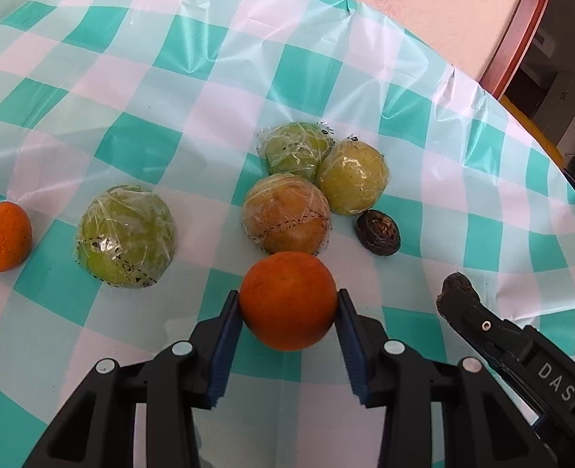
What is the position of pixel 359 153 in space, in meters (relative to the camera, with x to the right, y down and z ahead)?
(0.051, -0.057, 0.179)

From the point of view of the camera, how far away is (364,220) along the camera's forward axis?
198 mm

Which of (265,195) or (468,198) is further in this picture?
(468,198)

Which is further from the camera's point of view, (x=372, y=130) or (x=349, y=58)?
(x=372, y=130)

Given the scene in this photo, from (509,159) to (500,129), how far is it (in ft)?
0.13

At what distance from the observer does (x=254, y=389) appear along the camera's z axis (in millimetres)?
110

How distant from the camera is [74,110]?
136 mm

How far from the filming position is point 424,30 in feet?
1.36

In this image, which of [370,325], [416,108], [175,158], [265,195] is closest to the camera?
[370,325]

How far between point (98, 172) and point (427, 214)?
27.7 cm

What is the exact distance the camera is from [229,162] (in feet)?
0.68

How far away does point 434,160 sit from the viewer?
236mm

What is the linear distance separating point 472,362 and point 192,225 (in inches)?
6.33

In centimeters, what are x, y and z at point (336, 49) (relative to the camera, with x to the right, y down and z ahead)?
(4.2, -16.0, 19.1)

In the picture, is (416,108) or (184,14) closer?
(184,14)

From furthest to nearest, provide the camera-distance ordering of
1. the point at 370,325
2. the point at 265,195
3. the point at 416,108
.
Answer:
the point at 416,108, the point at 265,195, the point at 370,325

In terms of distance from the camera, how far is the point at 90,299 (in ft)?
0.35

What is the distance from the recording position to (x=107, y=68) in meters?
0.16

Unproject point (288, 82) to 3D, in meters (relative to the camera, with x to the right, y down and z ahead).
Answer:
(0.000, -0.133, 0.210)

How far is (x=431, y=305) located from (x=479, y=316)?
7.4 cm

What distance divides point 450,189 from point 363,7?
0.20m

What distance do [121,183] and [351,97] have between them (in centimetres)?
20.4

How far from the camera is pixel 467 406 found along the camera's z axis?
0.05 metres
